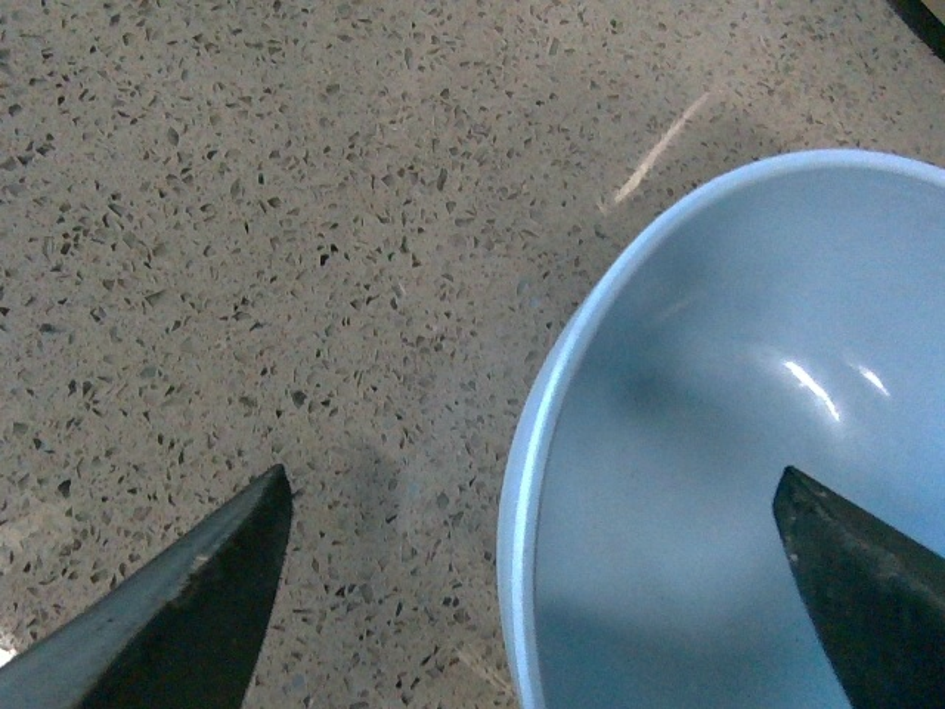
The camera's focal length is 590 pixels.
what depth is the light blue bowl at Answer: 13.2cm
